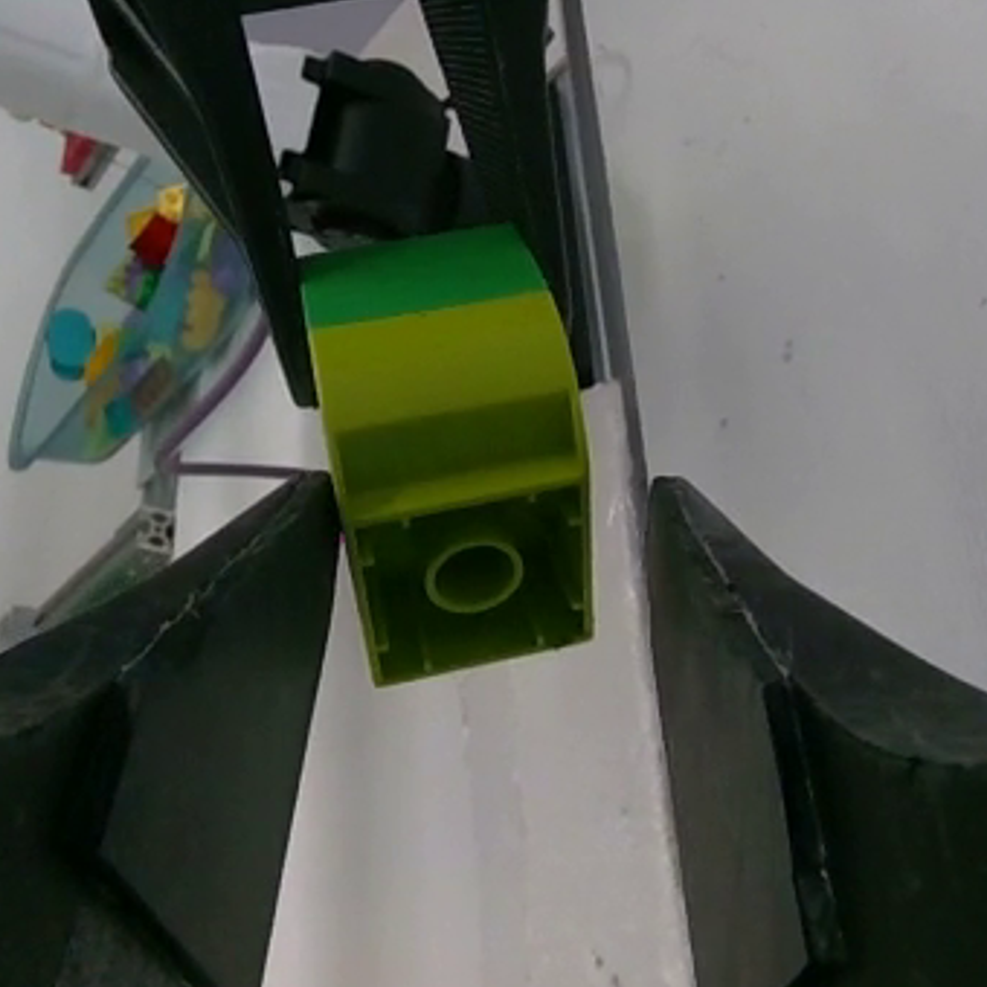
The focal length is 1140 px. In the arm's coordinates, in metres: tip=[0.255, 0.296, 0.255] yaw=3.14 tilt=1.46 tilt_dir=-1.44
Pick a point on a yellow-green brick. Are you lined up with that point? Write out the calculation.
Yellow-green brick: at (445, 448)
Where the gripper would land if lowered vertically: (490, 492)
Gap right in the picture ≈ 0.007 m, after correcting for the viewing angle (in raw pixels, the point is left of the landing spot)
Gap up in the picture ≈ 0.000 m
Picture right, in the arm's axes = (cos(yaw), sin(yaw)) = (cos(3.14), sin(3.14)) = (-1.000, 0.002)
Picture up, in the arm's axes = (-sin(yaw), cos(yaw)) = (-0.002, -1.000)
Move = gap right · picture right + gap up · picture up = 0.007 · (-1.000, 0.002) + 0.000 · (-0.002, -1.000) = (-0.007, 0.000) m
New position = tip + move = (0.255, 0.296) + (-0.007, 0.000) = (0.248, 0.296) m
Distance to move = √((-0.007)² + 0.000²) = 0.007 m
Lined up (within 0.02 m)? 0.007 < 0.02, so yes
